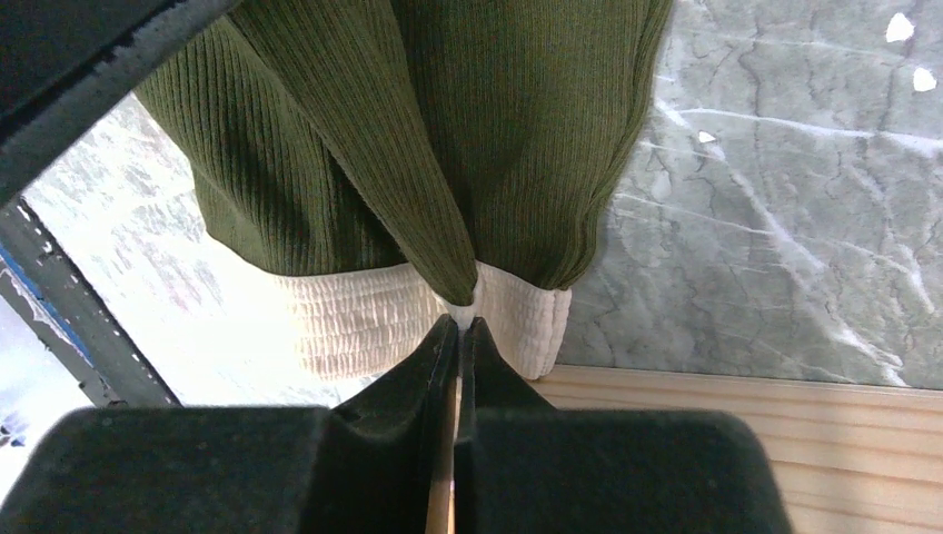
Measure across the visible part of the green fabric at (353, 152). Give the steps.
Physical size ≈ 11.1 cm
Endpoints: (185, 152), (628, 152)
Size in pixels = 628 - 185 = 443 px
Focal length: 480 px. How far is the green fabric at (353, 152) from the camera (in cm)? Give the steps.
Distance from the camera = focal length * physical size / size in pixels = 480 * 11.1 / 443 = 12.0 cm
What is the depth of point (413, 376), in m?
0.094
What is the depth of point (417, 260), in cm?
13.6
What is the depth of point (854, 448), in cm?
11.6
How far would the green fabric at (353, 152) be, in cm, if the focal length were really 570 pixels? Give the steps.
Distance from the camera = focal length * physical size / size in pixels = 570 * 11.1 / 443 = 14.3 cm
